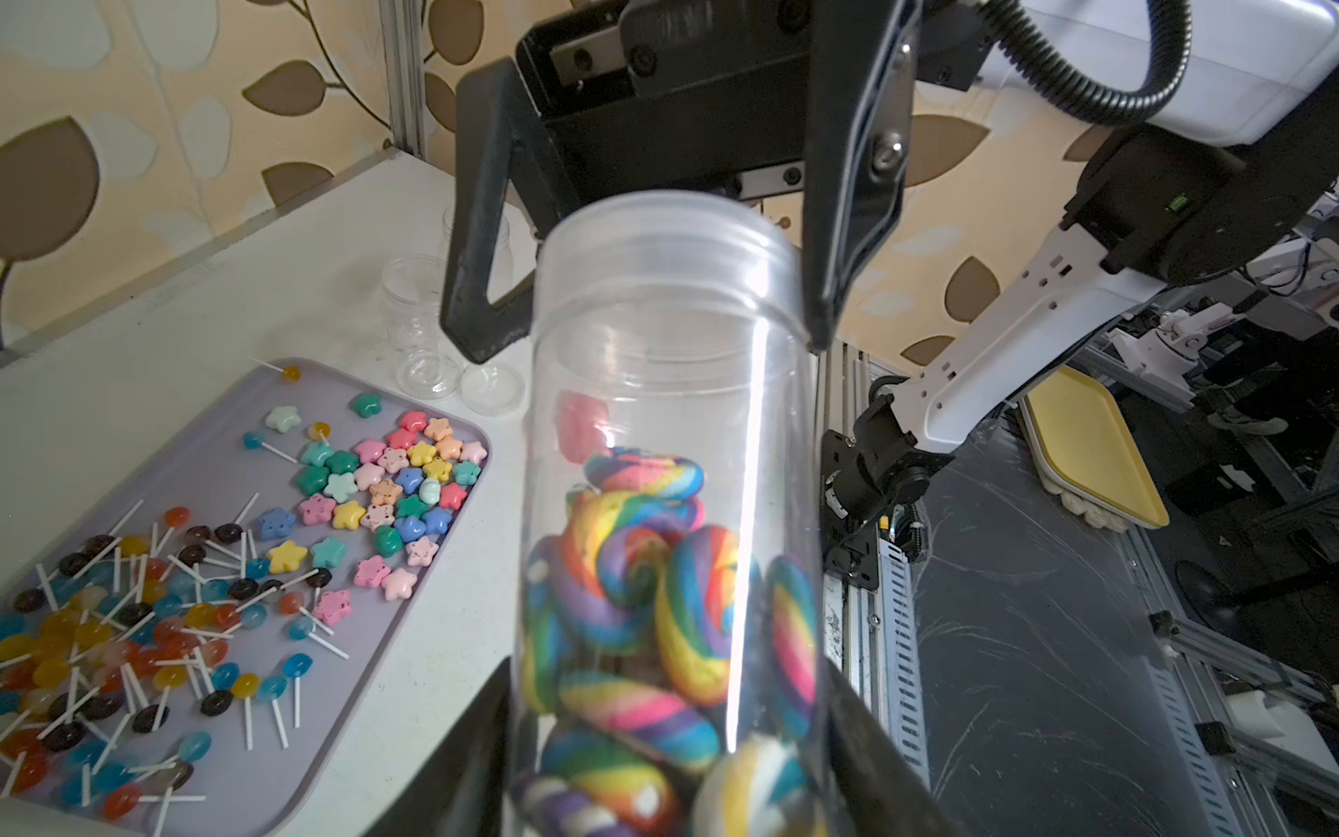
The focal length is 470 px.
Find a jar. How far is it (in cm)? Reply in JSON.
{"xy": [667, 702], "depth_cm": 6.9}
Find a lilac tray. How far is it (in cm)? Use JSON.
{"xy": [202, 475], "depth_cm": 36.6}
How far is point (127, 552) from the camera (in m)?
0.319
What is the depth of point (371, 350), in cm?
48.5
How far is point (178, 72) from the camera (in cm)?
43.6
